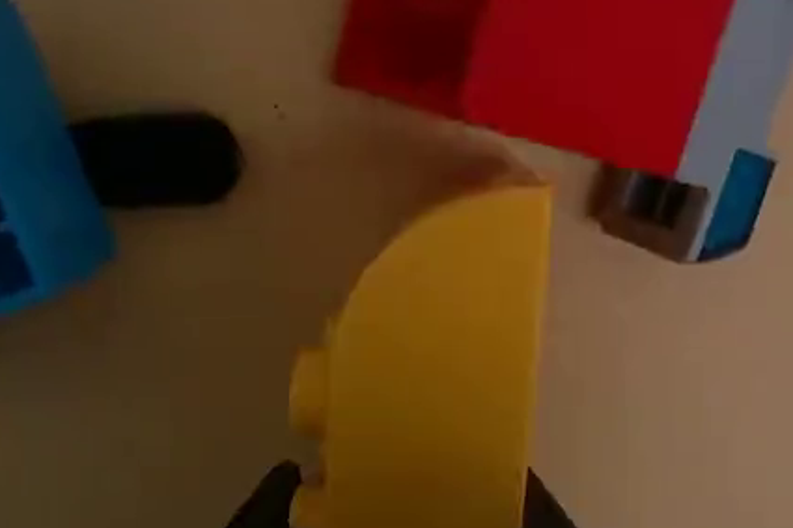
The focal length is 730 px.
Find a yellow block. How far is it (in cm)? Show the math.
Pixel: (435, 416)
Edge pixels: (290, 415), (530, 440)
Size in the image = √((530 − 290)² + (440 − 415)²) = 241 px
Physical size ≈ 2.4 cm
Distance from the camera = focal length × physical size / size in the image = 730 × 2.4 / 241 = 7.3 cm
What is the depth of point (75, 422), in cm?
10.3
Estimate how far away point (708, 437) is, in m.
0.11
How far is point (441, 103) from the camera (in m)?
0.07
